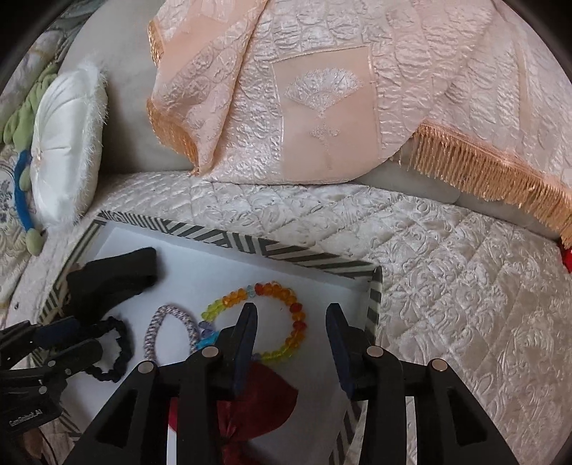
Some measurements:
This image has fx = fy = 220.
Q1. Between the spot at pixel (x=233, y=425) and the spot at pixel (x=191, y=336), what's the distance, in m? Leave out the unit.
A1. 0.07

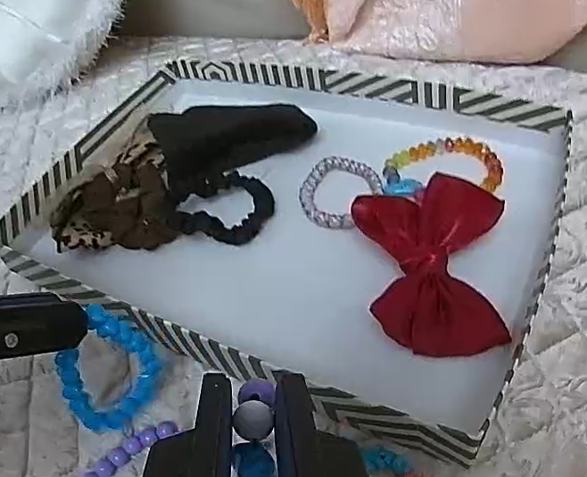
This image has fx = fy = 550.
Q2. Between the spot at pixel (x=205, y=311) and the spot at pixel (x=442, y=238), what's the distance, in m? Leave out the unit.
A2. 0.12

